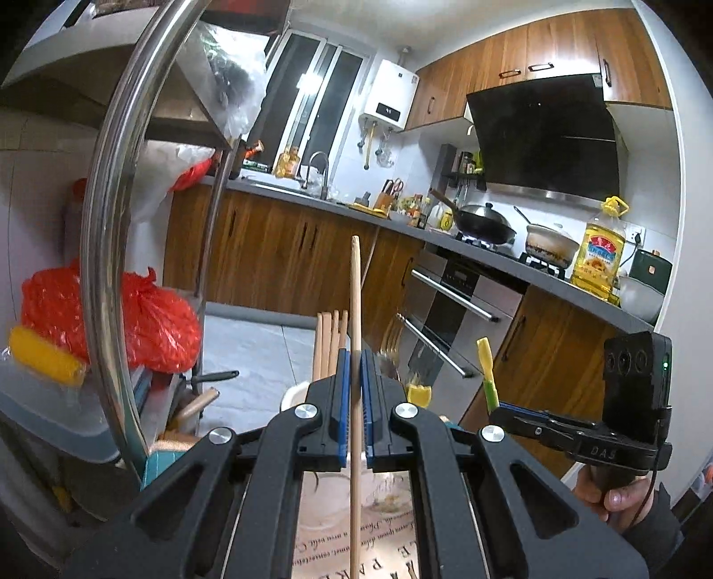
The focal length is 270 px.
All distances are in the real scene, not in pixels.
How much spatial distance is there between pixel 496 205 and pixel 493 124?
20.26 inches

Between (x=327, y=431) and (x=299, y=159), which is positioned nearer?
(x=327, y=431)

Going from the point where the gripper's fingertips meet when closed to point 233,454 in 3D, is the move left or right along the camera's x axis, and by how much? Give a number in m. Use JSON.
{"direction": "left", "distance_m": 0.033}

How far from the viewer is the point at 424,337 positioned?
3.453 feet

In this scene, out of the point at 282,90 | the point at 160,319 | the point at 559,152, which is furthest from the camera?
the point at 282,90

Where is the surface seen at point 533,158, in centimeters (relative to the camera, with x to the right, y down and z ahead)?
(92.2, -68.5, 106.2)

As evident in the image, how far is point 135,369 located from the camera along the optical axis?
0.275 metres

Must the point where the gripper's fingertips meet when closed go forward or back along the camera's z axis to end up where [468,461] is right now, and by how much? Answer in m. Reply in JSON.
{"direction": "back", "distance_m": 0.068}

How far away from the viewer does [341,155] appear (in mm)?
1939

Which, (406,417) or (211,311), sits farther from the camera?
(211,311)

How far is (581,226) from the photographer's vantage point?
0.950 meters

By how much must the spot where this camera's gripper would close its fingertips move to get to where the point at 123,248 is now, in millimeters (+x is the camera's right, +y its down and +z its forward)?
(-171, -67, 19)

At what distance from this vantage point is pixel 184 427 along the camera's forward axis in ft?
1.836

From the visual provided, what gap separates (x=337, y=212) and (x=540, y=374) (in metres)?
1.274

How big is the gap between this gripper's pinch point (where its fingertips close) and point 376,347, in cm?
136.1

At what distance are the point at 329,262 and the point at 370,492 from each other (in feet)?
4.907

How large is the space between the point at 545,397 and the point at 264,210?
4.855 ft

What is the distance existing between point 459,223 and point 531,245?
42.7 centimetres

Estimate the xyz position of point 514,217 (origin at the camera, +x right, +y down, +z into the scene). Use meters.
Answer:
(0.929, -0.433, 1.353)

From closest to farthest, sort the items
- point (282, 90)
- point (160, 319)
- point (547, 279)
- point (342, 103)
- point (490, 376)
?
point (490, 376), point (160, 319), point (547, 279), point (282, 90), point (342, 103)

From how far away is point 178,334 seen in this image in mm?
415

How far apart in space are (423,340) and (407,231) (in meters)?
0.556

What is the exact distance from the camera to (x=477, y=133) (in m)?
1.314

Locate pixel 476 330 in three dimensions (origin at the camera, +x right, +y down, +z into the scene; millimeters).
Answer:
(419, 130, 868)

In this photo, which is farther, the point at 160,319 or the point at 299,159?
the point at 299,159

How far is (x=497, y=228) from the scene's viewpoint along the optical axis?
46.01 inches

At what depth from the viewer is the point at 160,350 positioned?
13.15 inches
